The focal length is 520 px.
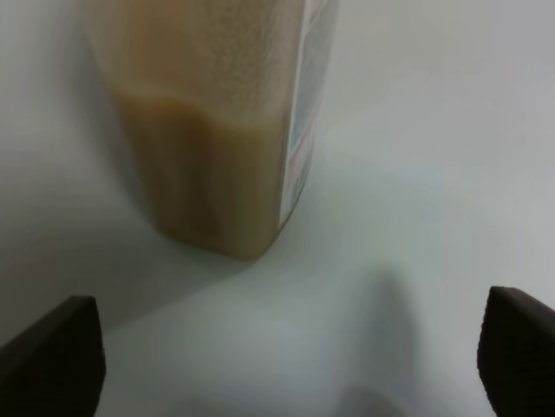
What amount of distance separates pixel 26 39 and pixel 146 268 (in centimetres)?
11.0

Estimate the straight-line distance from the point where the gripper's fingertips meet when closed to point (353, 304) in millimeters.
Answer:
40

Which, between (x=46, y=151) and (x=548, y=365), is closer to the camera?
(x=548, y=365)

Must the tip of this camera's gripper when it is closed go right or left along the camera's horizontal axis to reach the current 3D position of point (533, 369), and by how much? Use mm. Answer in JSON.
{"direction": "right", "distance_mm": 45}

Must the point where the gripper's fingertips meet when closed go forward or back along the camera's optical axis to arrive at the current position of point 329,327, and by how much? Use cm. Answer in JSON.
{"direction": "forward", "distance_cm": 3.1}

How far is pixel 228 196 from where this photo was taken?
12.6cm

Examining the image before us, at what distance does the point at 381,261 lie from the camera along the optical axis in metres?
0.164

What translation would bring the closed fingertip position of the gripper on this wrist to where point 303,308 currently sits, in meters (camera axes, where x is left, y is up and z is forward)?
(-0.003, 0.002, 0.033)

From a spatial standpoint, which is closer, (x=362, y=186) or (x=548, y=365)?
(x=548, y=365)

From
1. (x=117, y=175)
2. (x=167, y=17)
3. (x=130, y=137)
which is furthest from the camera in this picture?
(x=117, y=175)

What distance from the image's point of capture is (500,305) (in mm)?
112

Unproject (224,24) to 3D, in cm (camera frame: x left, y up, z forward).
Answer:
(0.8, 2.9, 8.1)

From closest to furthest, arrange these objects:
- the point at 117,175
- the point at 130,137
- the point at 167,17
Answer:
the point at 167,17 → the point at 130,137 → the point at 117,175

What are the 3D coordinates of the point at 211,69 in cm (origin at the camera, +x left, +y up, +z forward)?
(1.1, 2.4, 9.0)

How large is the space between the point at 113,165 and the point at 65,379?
0.089 m

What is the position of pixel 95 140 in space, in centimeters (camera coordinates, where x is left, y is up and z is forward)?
(6.1, 2.4, 17.9)

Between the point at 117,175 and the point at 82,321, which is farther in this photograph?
the point at 117,175

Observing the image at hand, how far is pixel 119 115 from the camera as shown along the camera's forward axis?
0.113 m

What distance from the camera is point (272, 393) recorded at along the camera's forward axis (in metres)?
0.139

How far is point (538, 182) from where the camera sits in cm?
18.5

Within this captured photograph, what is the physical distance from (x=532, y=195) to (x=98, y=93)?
157 mm

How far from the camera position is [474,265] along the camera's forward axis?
0.543 feet

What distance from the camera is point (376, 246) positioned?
0.546ft

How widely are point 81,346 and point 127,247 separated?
56mm

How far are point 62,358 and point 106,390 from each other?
44mm

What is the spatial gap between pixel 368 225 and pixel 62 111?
0.370ft

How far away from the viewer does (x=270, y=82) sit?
0.305 feet
